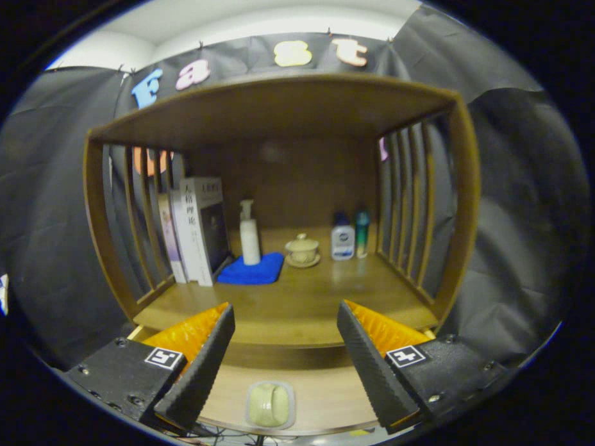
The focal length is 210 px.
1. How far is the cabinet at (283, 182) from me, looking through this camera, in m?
About 0.524m
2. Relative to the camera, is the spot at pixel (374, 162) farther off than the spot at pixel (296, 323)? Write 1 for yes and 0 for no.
1
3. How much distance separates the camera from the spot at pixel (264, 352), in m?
About 0.267m
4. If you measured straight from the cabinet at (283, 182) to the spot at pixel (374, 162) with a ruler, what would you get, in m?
About 0.252m
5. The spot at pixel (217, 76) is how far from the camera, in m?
About 0.717m
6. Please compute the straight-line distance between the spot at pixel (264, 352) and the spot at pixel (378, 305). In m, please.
About 0.214m
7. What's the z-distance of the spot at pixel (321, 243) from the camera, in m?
About 0.559m
